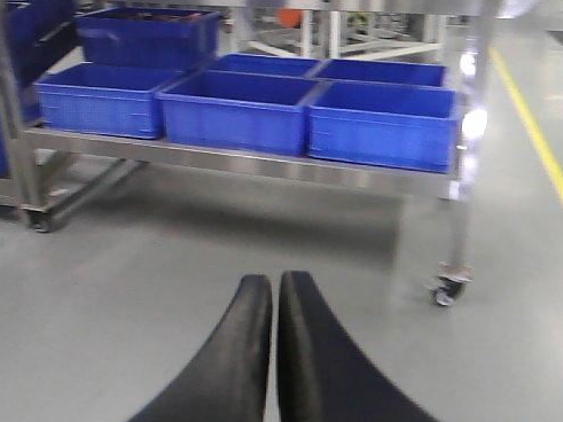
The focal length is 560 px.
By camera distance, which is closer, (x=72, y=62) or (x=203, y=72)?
(x=203, y=72)

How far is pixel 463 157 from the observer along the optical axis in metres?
1.511

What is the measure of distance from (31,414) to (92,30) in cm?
130.8

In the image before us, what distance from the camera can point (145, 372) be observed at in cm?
146.1

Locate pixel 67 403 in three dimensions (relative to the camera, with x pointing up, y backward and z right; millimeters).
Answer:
(-447, -1371, -501)

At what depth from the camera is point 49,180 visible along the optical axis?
217.9cm

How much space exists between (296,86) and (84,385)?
108.8cm

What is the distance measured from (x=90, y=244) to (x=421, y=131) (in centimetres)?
119.4

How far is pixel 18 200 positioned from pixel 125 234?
38.4 cm

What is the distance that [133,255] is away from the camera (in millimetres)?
1938

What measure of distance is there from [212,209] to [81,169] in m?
0.721

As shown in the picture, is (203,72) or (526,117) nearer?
(203,72)

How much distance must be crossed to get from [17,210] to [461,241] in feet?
5.329

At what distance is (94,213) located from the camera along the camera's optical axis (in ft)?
7.216

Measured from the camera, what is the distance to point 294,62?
200.9 cm

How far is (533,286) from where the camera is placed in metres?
1.788

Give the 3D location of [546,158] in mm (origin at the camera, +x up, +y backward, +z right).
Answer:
(247, -2676, 1245)

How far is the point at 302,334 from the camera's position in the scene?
9.2 centimetres

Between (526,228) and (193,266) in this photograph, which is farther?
(526,228)

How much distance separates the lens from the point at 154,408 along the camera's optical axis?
7.1 cm

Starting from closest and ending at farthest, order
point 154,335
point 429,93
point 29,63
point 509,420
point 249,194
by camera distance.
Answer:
point 509,420, point 154,335, point 429,93, point 29,63, point 249,194

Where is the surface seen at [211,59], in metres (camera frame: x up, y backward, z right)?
(0.598, -2.193, -0.274)

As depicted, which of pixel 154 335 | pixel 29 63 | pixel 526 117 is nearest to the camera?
pixel 154 335
